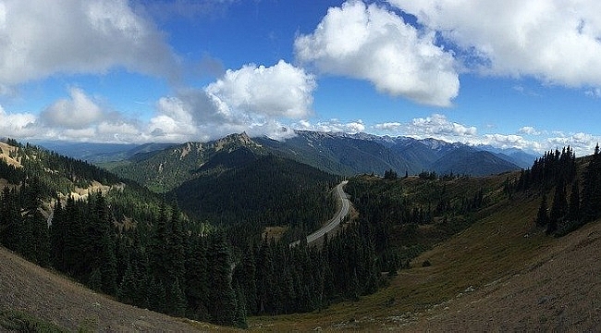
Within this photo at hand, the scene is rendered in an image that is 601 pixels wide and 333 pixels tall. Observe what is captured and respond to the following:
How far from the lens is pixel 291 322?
69312 mm

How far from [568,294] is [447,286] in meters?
34.9

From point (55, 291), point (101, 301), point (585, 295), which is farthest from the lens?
point (101, 301)

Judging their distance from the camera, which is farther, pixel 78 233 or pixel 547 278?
pixel 78 233

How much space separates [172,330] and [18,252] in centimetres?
3911

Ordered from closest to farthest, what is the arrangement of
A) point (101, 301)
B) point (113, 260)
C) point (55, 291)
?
point (55, 291) → point (101, 301) → point (113, 260)

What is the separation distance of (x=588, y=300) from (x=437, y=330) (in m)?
11.8

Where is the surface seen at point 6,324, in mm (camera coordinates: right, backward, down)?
(-13757, -17688, 7364)

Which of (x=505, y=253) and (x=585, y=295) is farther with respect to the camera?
(x=505, y=253)

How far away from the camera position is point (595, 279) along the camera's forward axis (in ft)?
87.8

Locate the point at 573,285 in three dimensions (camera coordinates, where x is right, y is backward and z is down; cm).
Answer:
(2021, -2800, 879)

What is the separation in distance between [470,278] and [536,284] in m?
25.3

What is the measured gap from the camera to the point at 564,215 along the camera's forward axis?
75.6m

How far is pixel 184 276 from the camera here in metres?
63.0

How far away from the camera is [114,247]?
6650 cm

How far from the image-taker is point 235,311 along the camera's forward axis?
62.2 metres

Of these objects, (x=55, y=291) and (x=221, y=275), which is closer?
(x=55, y=291)

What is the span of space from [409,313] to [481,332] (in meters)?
23.7

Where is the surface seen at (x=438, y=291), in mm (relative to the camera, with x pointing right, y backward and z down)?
(21004, -57531, 19037)

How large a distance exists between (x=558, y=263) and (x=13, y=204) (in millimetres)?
79038

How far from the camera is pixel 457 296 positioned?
1951 inches

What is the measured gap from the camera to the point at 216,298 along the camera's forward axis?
64.1 metres

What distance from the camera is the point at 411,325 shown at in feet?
128
